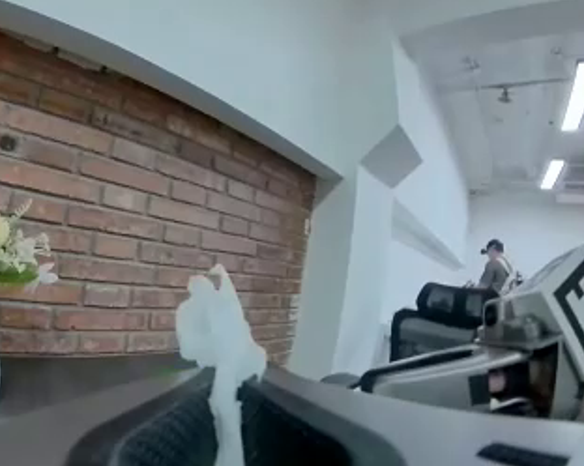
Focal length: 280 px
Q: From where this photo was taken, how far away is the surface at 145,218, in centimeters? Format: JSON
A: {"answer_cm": 63.2}
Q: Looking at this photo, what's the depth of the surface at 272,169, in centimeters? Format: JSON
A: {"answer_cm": 101.2}
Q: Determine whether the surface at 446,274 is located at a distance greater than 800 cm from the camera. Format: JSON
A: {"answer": false}
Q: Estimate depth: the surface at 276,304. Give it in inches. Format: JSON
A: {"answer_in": 41.6}
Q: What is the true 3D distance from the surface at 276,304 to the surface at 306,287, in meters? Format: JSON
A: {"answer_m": 0.175}
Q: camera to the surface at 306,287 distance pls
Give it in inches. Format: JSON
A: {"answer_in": 46.4}
